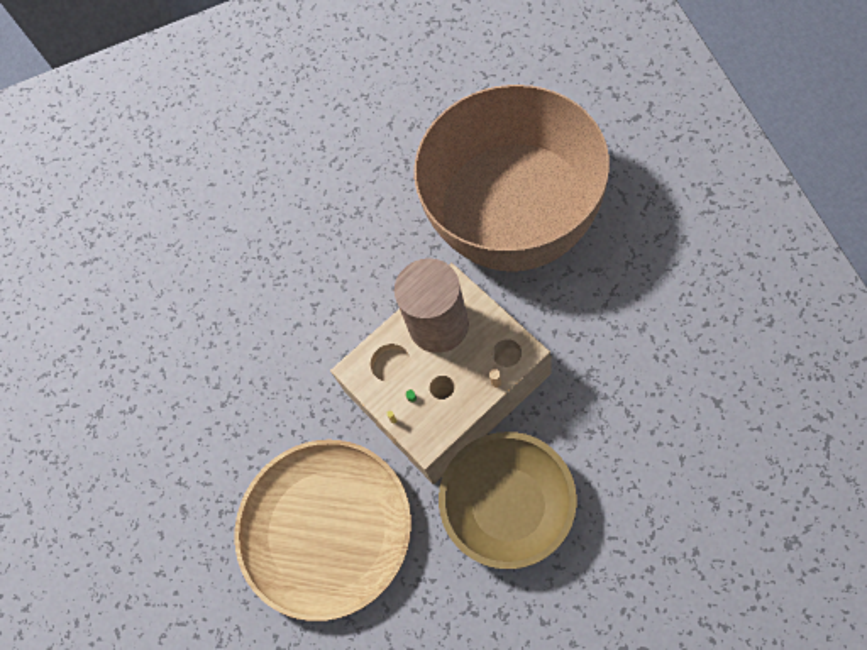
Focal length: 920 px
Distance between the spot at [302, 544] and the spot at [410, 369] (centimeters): 15
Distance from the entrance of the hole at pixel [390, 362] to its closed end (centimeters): 1
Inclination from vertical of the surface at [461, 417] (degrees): 90
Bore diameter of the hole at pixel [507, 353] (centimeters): 2
